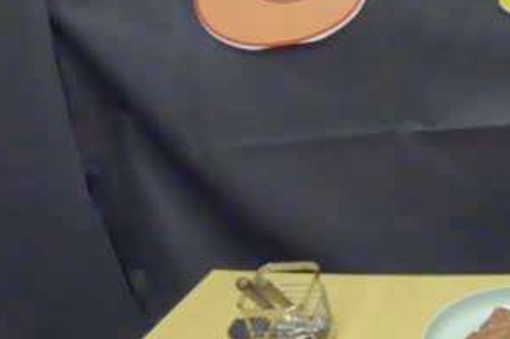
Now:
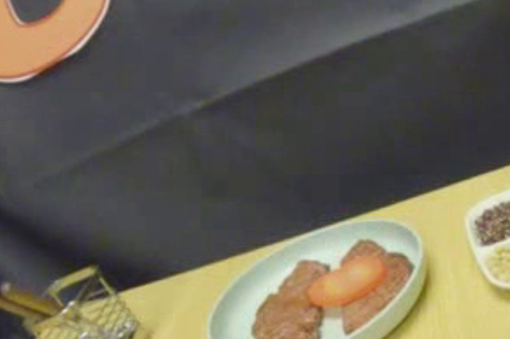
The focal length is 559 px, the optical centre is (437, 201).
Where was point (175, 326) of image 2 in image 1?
[360, 330]
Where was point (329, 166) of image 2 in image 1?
out of view
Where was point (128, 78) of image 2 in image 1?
[361, 87]
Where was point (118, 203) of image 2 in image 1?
[307, 194]
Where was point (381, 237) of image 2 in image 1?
out of view
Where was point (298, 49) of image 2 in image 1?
out of view
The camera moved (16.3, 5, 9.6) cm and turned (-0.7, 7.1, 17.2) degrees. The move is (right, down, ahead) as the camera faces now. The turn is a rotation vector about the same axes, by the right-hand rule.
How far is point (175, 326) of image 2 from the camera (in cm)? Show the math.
In image 1: (360, 330)
Lens distortion: too large to triangulate
Depth by eye ≈ 53.2 cm
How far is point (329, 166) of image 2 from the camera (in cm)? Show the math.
In image 1: out of view, so can't triangulate
Depth by eye ≈ 73.2 cm
